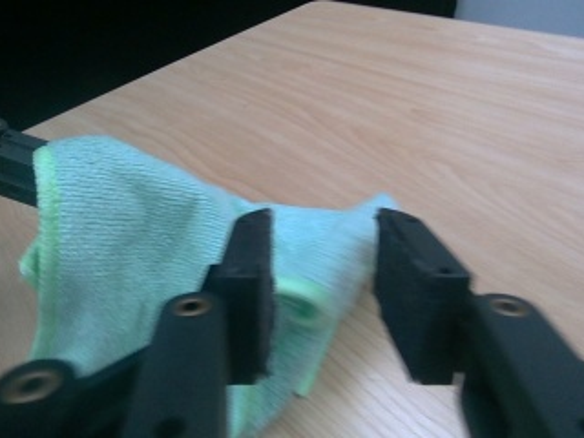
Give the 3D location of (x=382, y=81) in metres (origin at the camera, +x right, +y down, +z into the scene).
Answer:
(0.092, -0.140, 0.402)

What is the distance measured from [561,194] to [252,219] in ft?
0.786

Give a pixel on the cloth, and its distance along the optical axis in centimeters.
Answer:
(125, 238), 15.2 centimeters

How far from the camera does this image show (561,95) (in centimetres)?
33.8

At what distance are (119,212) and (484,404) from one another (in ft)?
0.440

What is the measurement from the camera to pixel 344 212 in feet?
0.816

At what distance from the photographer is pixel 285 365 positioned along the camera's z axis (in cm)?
17.5

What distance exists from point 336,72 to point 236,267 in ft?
1.303

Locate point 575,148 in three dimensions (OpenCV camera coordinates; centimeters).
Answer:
(20.5, -5.1, 28.5)

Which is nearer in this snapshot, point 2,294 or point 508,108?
point 2,294

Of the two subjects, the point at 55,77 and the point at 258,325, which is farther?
the point at 55,77

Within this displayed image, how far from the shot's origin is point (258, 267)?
7.7 centimetres

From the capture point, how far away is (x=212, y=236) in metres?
0.174

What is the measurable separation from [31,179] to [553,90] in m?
0.396

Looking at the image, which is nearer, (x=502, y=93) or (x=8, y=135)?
(x=8, y=135)

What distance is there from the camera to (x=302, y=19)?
1.903 ft

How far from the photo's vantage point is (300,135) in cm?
34.8

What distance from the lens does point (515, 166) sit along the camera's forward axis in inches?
11.02
